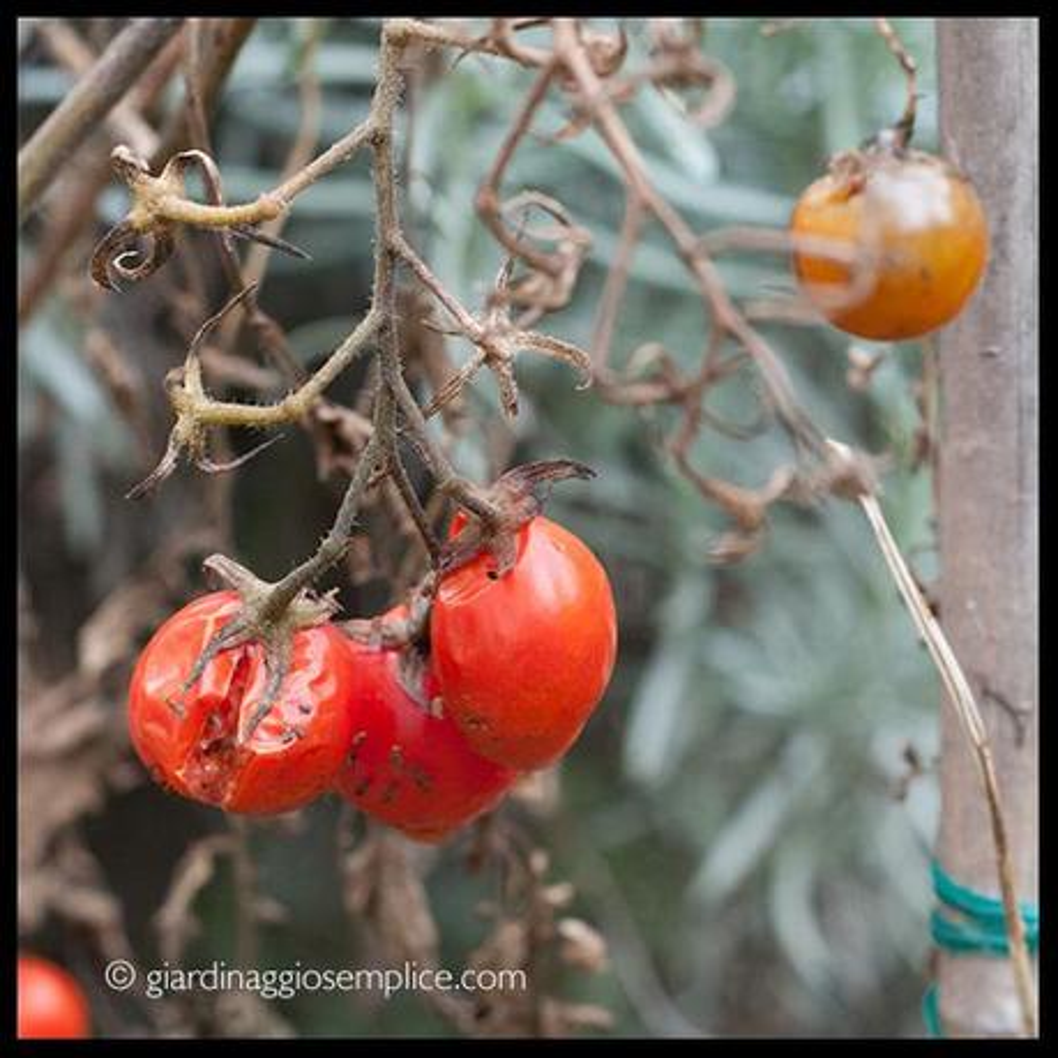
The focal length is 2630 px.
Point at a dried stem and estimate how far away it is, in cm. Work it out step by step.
Position in the image: (973, 736)
Edges: (840, 446), (1033, 1031)
Span in the image = sqrt((1033 - 840)^2 + (1031 - 446)^2) = 616 px
Physical span ≈ 9.0 cm
Depth = focal length * physical span / span in the image = 2630 * 9.0 / 616 = 38.4 cm
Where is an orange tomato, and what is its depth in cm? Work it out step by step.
Position in the image: (888, 243)
Edges: (794, 254), (987, 233)
Span in the image = sqrt((987 - 794)^2 + (254 - 233)^2) = 194 px
Physical span ≈ 2.9 cm
Depth = focal length * physical span / span in the image = 2630 * 2.9 / 194 = 39.3 cm
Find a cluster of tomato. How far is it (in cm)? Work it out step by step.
Position in the image: (388, 697)
Edges: (139, 752), (614, 646)
Span in the image = sqrt((614 - 139)^2 + (752 - 646)^2) = 487 px
Physical span ≈ 6.7 cm
Depth = focal length * physical span / span in the image = 2630 * 6.7 / 487 = 36.2 cm
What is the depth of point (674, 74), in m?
0.45
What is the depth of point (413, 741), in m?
0.38
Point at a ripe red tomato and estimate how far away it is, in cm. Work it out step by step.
Position in the image: (526, 646)
Edges: (505, 764), (547, 519)
Span in the image = sqrt((547 - 505)^2 + (764 - 519)^2) = 249 px
Physical span ≈ 3.4 cm
Depth = focal length * physical span / span in the image = 2630 * 3.4 / 249 = 35.9 cm
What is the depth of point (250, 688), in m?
0.36
